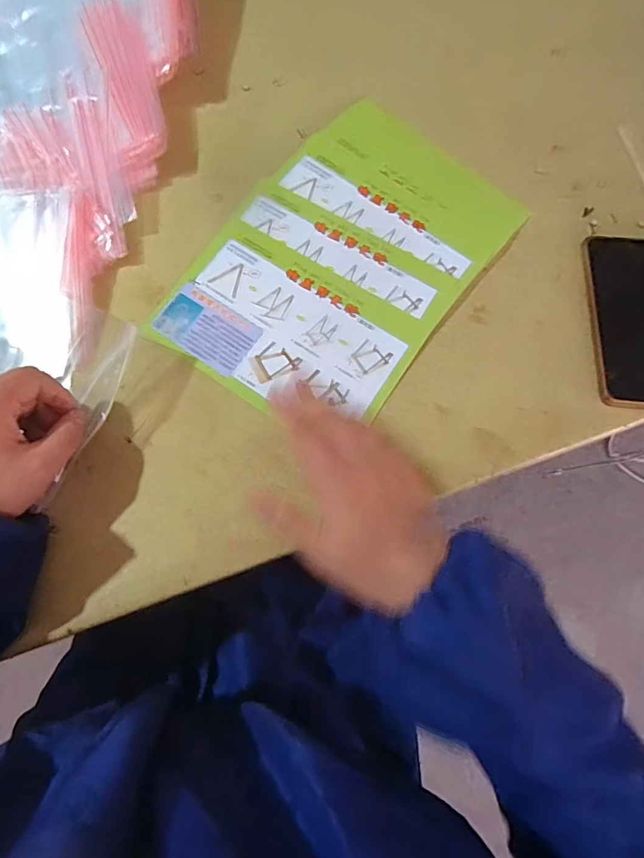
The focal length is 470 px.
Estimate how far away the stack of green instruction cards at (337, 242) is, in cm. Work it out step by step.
Opposite edges: (430, 143), (236, 393)
True size ~ 28.7 cm
Apparent size = sqrt((430 - 236)**2 + (393 - 143)**2) = 316 px
Depth = focal length * true size / apparent size = 470 * 28.7 / 316 = 42.7 cm
